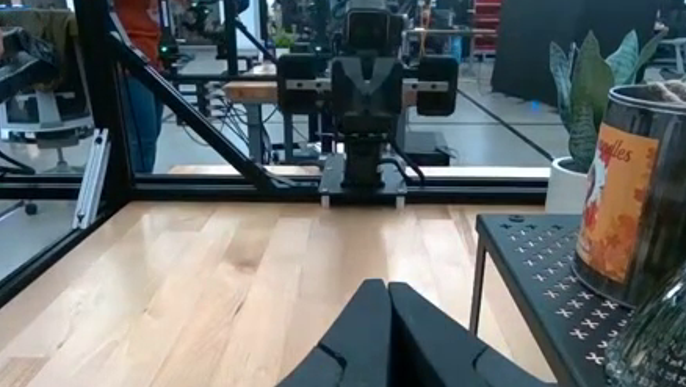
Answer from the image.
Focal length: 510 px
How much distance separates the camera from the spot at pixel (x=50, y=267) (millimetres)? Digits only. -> 569
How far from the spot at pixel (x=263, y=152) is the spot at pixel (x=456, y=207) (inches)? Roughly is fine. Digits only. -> 57
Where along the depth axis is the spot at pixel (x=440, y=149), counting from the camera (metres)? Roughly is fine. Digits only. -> 2.43
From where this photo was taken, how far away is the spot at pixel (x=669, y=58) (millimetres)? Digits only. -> 4791
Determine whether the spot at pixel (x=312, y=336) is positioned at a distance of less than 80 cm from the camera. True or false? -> True
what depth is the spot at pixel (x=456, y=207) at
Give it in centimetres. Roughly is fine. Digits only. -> 73
